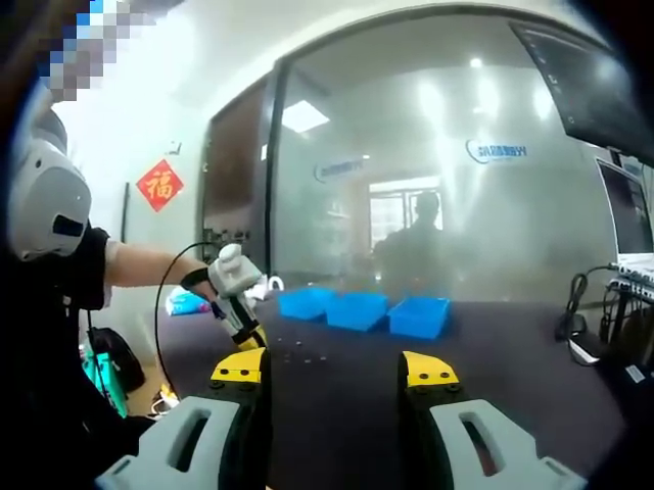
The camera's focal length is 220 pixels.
Between the spot at column 320, row 278 and the spot at column 359, row 129, how far is it, in millimeters?
665 mm
Is the spot at column 363, row 435 nearer to the point the photo was taken from than the spot at column 483, row 350? (yes/no)
Yes
Would you say the spot at column 241, row 111 lies more than 800 mm from where the camera is? (yes/no)
Yes
Check which of the spot at column 320, row 278 and the spot at column 415, row 248 is farther from the camera.
The spot at column 320, row 278
Find the depth of the spot at column 359, row 129. [millimeters]
805 mm
Has the spot at column 376, row 174 got more than 1000 mm of space between it and the camera? (yes/no)
No
